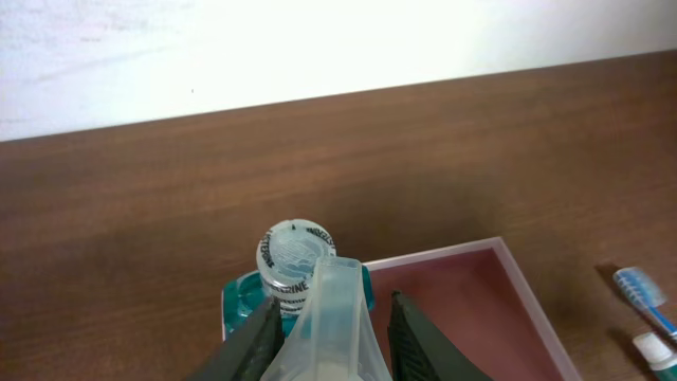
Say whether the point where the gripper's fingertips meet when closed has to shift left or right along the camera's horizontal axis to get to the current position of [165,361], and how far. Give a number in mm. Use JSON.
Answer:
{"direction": "left", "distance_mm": 134}

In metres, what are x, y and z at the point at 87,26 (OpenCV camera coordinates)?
(-0.234, -0.153, 0.315)

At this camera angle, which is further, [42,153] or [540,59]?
[540,59]

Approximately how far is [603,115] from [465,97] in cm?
19.2

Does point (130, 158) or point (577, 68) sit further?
point (577, 68)

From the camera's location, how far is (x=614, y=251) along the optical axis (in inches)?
13.60

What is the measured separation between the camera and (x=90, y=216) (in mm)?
335

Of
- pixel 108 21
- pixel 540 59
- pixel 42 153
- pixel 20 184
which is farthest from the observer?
pixel 540 59

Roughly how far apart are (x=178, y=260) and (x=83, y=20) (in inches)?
9.28

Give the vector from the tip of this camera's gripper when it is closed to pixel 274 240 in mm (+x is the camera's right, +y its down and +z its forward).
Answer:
(-25, -14, 40)

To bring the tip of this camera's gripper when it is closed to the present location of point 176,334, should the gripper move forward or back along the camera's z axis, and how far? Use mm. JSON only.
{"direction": "forward", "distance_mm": 181}

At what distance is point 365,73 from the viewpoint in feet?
1.47

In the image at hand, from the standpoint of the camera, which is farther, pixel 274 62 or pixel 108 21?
pixel 274 62

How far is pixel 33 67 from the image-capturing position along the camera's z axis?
330mm

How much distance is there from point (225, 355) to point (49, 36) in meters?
0.39

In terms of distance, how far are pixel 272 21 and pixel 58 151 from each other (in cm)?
27.9

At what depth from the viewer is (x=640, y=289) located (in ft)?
1.02

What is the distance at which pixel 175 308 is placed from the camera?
0.29 metres

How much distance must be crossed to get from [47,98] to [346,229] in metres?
0.34

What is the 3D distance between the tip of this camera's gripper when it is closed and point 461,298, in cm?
21.9

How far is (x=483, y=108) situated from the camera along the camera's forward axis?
1.526 ft

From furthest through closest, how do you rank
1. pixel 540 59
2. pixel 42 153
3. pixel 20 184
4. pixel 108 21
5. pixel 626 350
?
pixel 540 59, pixel 42 153, pixel 20 184, pixel 108 21, pixel 626 350

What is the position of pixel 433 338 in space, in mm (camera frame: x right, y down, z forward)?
(19, 29, 68)

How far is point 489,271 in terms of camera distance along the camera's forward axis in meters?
0.25

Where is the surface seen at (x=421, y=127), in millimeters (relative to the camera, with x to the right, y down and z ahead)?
(104, -81, 436)

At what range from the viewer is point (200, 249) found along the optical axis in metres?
0.32

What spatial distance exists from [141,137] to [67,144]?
0.261ft
